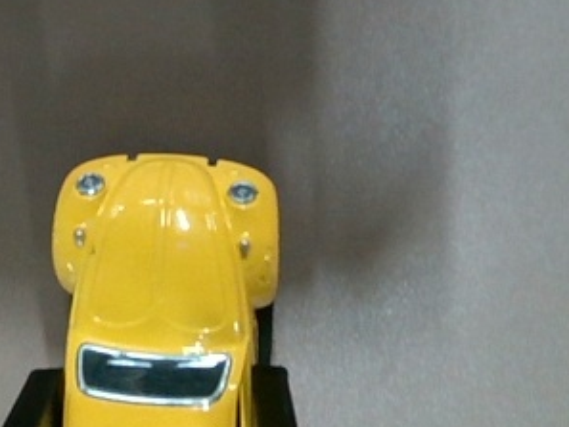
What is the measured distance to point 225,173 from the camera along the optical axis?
14.6 cm

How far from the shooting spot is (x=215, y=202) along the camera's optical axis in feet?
0.466

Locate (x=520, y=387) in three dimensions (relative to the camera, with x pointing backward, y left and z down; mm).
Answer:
(-174, -51, 38)

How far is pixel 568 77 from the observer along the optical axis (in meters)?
0.152

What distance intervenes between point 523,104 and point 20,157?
0.346 ft

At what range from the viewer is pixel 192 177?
0.467 ft

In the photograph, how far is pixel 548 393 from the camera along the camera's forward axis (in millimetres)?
175

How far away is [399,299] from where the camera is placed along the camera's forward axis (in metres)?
0.167

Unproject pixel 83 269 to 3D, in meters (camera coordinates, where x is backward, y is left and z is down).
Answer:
(-0.139, 0.038, 0.010)

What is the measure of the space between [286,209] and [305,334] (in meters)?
0.029

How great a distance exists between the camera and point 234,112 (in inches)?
6.01

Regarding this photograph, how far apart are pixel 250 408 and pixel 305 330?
0.092 ft

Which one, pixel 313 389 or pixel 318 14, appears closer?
pixel 318 14

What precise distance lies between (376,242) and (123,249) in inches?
2.17

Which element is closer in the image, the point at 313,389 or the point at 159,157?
the point at 159,157

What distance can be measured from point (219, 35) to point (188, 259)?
0.046 meters

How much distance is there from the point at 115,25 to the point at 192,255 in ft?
0.162

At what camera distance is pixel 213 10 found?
146 mm

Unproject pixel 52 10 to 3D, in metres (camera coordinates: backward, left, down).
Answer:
(-0.144, 0.047, -0.041)

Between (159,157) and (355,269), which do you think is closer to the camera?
(159,157)

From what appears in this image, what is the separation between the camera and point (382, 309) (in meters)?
0.168
